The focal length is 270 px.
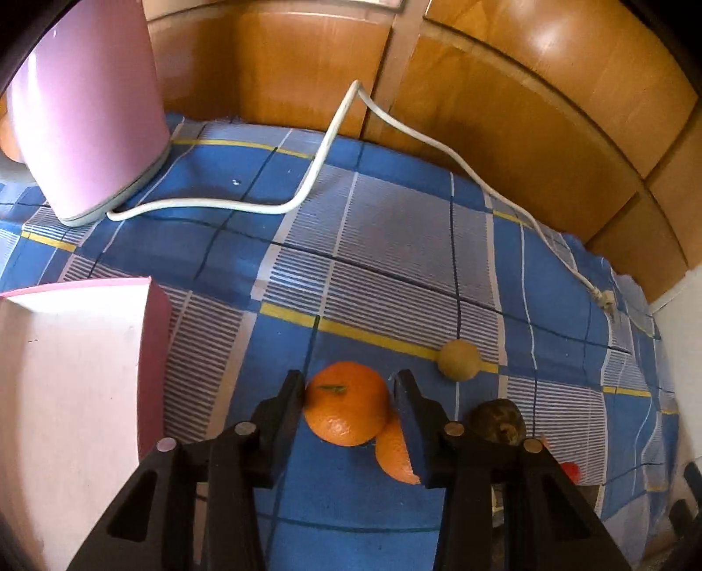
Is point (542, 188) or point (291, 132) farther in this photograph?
point (542, 188)

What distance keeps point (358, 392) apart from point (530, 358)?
0.166m

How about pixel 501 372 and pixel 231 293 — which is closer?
pixel 231 293

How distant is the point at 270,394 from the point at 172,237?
0.126 m

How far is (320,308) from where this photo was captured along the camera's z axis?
158mm

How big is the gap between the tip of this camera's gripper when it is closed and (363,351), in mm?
25

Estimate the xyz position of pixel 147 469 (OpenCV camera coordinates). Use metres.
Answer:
(-0.052, 0.042, 0.045)

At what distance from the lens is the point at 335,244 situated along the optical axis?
18.2 cm

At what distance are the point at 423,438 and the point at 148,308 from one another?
12.5 cm

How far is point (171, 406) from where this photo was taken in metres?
0.111

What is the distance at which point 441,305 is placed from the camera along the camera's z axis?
0.181m

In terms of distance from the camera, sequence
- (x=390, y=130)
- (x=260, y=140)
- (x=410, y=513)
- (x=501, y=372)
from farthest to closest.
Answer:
(x=390, y=130)
(x=260, y=140)
(x=501, y=372)
(x=410, y=513)

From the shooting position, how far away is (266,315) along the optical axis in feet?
0.483

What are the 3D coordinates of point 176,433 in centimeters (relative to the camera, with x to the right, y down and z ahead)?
(-8.7, 6.5, 10.5)

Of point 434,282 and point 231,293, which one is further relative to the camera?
point 434,282

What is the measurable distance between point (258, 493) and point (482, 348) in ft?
0.551

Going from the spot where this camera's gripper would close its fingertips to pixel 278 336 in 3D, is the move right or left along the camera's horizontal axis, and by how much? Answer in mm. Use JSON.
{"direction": "left", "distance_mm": 38}

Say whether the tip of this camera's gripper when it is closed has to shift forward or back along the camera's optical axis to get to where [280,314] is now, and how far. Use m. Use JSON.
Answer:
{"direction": "forward", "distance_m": 0.019}

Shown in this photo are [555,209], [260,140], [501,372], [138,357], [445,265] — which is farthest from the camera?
[555,209]

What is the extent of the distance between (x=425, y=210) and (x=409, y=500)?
8.68 inches

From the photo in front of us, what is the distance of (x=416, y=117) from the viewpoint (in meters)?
0.235

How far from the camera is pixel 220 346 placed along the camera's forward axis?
0.133 m

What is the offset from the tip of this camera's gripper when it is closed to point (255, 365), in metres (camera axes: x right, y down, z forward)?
(-0.049, -0.003, 0.003)

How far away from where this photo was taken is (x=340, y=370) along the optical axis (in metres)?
0.105

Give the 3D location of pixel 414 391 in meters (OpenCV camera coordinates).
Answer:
(0.024, 0.031, 0.092)

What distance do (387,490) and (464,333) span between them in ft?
0.375

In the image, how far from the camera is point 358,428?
0.311 ft
